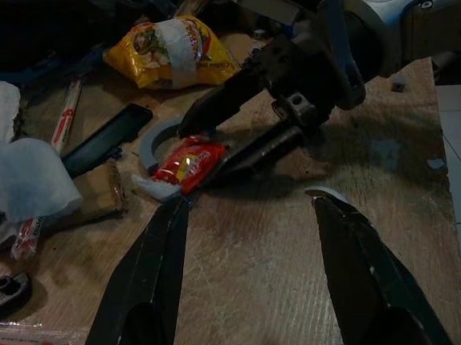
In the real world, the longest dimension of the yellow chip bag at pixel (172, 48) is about 11.2 centimeters.
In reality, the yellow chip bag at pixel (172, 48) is 6.3 centimeters wide.
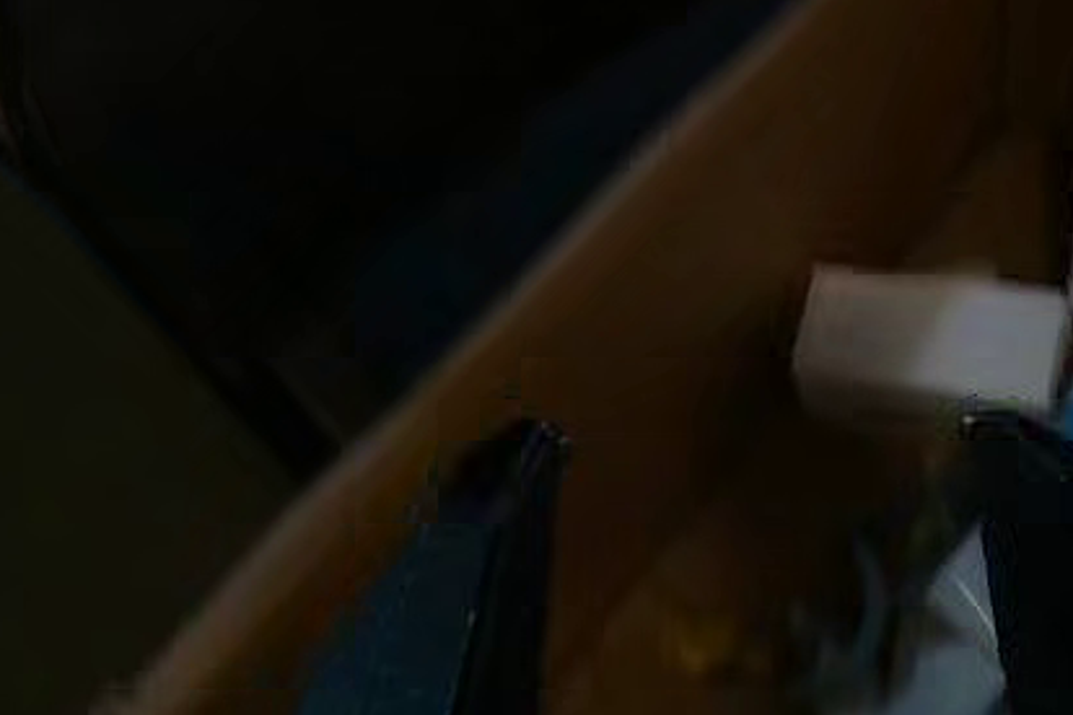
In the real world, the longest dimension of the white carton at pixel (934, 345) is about 9.2 centimeters.
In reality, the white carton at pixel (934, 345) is 5.1 centimeters wide.
